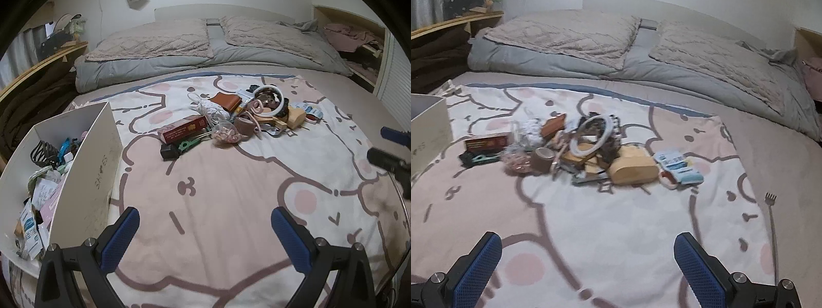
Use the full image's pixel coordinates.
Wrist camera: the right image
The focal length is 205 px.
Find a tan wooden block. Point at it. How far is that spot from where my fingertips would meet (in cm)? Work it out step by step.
Where the fingertips would meet: at (590, 231), depth ≈ 12.9 cm
Tan wooden block: at (631, 167), depth ≈ 30.6 cm
Ahead = object depth − fingertip depth = 30.6 − 12.9 = 17.7 cm
Right of the fingertips ≈ 6.4 cm
Down from the fingertips ≈ -4.9 cm
Total distance = √(ahead² + right² + down²) = √(17.7² + 6.4² + (-4.9)²) = 19.4 cm
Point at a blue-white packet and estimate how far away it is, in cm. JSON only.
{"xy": [678, 167], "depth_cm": 34.3}
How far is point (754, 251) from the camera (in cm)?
21.1
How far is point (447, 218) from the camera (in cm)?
24.8
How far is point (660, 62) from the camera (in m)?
0.708
